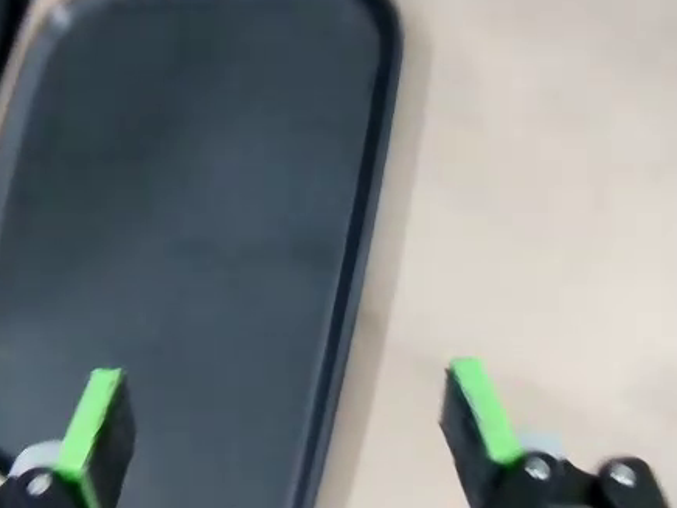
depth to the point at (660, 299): 226 millimetres
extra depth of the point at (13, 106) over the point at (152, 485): 58 millimetres
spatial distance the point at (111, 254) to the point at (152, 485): 132 millimetres
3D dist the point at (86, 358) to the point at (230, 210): 123 millimetres
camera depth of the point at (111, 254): 302 millimetres
